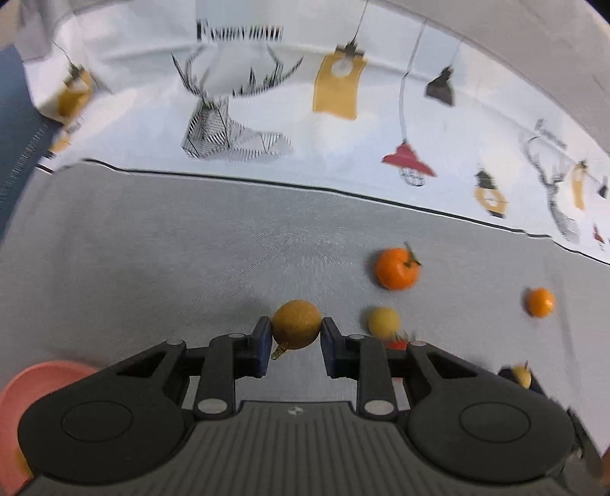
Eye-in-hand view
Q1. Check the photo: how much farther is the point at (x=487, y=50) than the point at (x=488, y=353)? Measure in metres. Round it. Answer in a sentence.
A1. Relative to the point at (x=488, y=353), the point at (x=487, y=50) is further back by 0.05 m.

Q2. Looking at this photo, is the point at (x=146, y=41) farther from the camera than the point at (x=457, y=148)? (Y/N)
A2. N

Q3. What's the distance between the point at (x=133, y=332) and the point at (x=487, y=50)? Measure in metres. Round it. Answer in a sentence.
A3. As the crow flies, the point at (x=133, y=332) to the point at (x=487, y=50) is 0.58 m.

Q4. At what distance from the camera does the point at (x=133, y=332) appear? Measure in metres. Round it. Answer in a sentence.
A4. The camera is separated from the point at (x=133, y=332) by 0.19 m.

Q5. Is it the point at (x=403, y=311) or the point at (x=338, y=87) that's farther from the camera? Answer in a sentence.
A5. Of the pair the point at (x=403, y=311) and the point at (x=338, y=87), the one farther out is the point at (x=338, y=87).

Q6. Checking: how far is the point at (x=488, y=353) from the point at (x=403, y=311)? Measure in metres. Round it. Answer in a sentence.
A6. The direct distance between the point at (x=488, y=353) and the point at (x=403, y=311) works out to 0.11 m.

